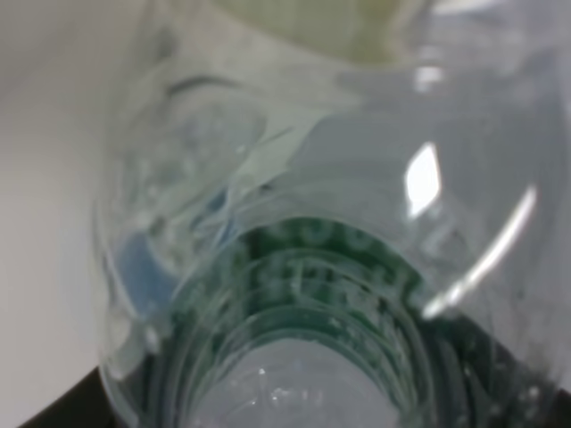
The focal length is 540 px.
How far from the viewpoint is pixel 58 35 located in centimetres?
24.7

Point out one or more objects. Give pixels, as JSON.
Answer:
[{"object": "bottle", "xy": [312, 268]}]

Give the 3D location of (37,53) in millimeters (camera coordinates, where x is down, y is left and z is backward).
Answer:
(-73, 109, -241)

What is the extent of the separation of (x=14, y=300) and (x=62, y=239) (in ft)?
0.13

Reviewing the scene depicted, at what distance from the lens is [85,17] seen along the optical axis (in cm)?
25.6

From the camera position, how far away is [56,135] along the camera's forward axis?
0.27m

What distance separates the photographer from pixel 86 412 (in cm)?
10.3

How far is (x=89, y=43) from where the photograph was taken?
264 millimetres

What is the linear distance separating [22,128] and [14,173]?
0.02 meters

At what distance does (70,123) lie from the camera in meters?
0.27

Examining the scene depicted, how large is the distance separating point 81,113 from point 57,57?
0.03 meters

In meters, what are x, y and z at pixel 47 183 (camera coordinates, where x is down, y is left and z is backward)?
(-0.017, 0.118, -0.272)

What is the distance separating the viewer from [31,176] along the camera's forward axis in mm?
262

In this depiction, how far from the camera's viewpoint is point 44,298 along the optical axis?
302 millimetres
